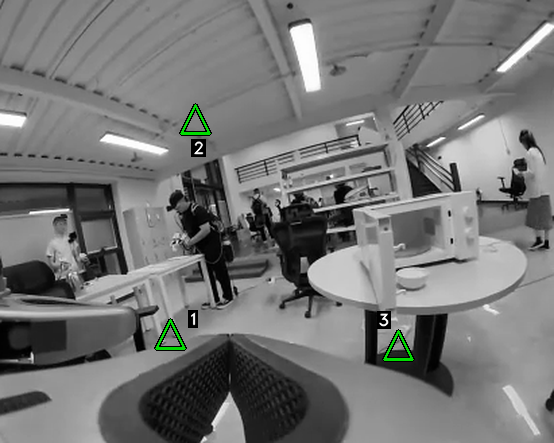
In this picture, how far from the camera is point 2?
Depth: 308 centimetres.
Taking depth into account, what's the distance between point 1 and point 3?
Around 219 centimetres.
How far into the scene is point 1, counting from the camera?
Estimated at 188 centimetres.
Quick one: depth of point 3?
It's about 127 centimetres away.
